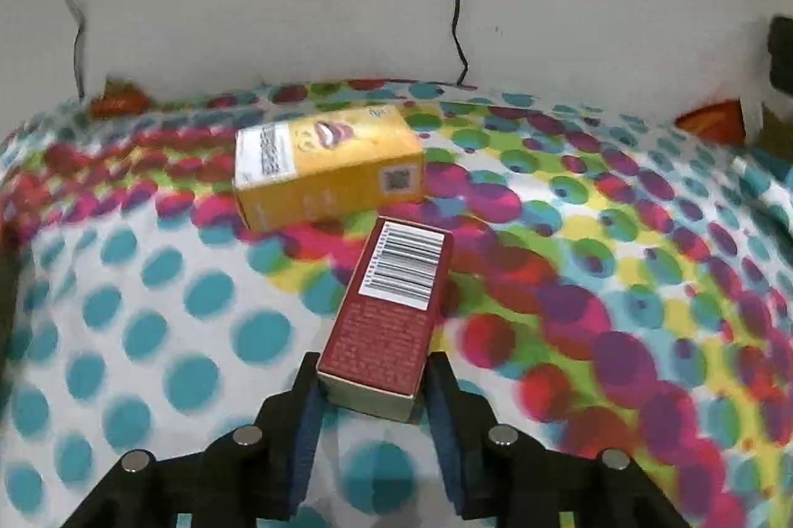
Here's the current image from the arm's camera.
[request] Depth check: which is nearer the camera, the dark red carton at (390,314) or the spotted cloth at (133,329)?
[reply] the dark red carton
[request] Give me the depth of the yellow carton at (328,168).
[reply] 15.8 cm
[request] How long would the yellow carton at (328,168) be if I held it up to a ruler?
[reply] 8.6 cm
